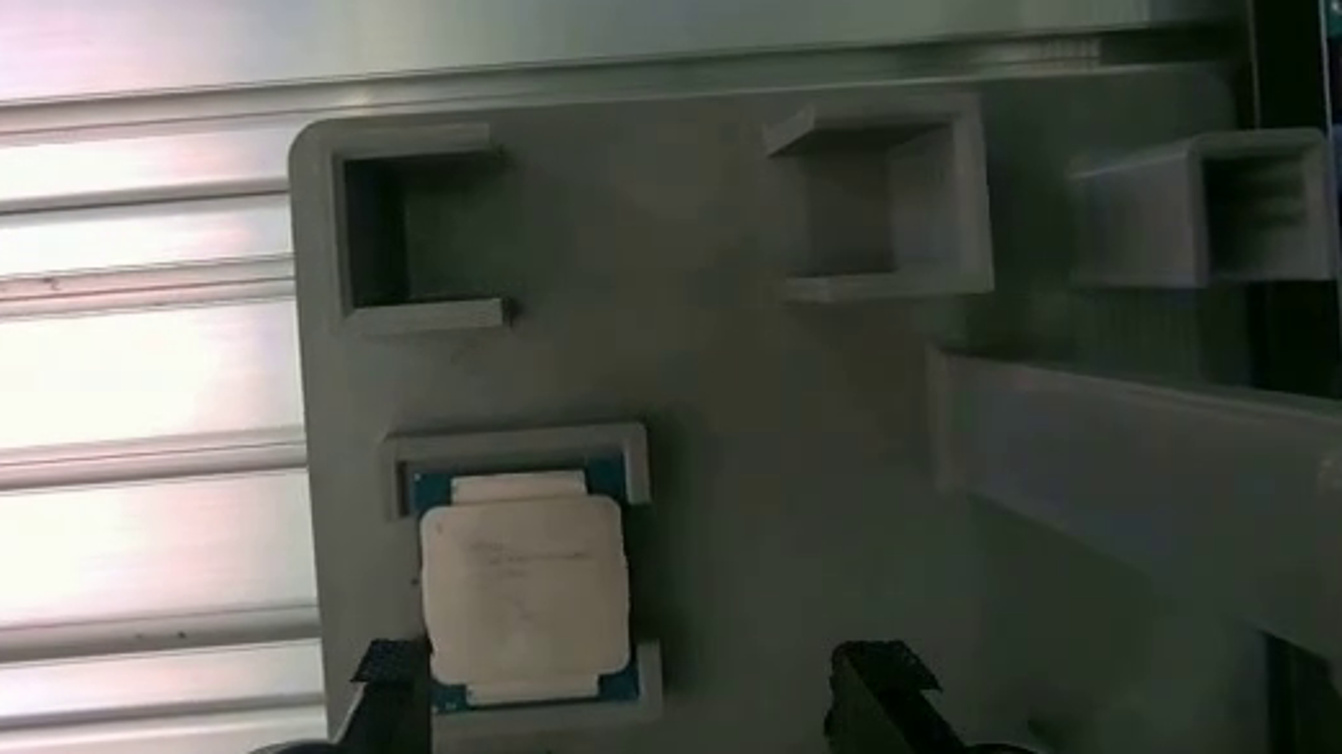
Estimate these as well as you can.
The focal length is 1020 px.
Teleop here, how wide is the grey holder at pixel 1229,204 so I can set the jaws?
Answer: ~1.1 inches
please estimate depth for the grey holder at pixel 1229,204
Answer: ~8.3 inches
